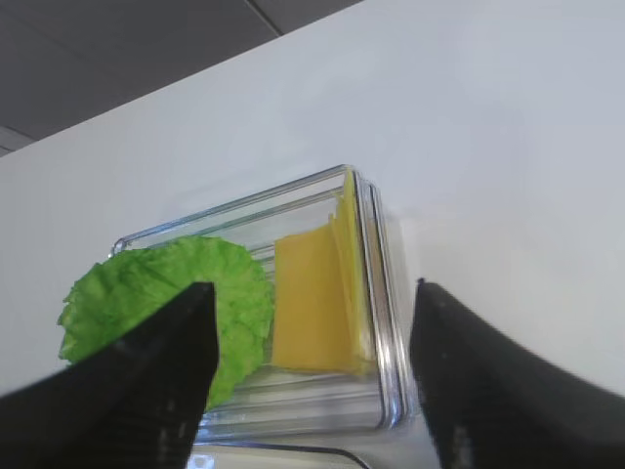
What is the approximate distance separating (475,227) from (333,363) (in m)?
0.119

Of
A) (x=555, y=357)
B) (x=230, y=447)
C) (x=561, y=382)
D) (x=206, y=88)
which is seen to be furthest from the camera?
(x=206, y=88)

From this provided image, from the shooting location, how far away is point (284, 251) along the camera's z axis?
0.310 m

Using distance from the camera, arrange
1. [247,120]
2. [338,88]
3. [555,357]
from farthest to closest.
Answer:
[247,120], [338,88], [555,357]

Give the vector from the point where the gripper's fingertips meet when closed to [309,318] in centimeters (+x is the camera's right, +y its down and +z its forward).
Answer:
(-0.3, 3.3, 15.9)

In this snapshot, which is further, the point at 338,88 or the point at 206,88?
the point at 206,88

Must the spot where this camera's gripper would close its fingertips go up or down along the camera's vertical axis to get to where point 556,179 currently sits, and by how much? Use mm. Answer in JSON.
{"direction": "up", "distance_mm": 48}

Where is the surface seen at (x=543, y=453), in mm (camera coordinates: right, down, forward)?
(29, 29, 60)

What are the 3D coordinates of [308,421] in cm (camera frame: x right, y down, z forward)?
(-0.4, 12.7, 30.1)

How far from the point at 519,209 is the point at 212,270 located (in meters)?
0.204

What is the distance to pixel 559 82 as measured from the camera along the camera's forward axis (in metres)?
0.293

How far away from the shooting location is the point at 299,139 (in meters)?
0.383

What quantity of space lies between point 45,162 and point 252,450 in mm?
433

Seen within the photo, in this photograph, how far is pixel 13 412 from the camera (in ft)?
0.198

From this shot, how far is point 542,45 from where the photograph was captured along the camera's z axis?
0.305 m

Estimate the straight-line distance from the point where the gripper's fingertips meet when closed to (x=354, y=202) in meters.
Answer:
0.128

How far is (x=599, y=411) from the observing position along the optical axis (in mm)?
62

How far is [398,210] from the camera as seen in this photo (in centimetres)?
32.0

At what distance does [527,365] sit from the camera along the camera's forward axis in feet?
0.256

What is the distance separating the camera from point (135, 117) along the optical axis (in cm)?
50.4

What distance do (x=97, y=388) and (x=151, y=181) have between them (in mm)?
415

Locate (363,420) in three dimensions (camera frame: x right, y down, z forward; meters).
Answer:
(0.029, 0.119, 0.283)

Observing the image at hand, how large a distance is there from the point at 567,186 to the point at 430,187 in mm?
79

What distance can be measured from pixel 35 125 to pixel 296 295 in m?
1.245

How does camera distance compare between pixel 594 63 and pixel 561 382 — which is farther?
pixel 594 63

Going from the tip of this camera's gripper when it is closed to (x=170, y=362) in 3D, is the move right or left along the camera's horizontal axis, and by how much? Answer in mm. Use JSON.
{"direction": "left", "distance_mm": 28}

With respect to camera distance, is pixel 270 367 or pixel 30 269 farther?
pixel 30 269
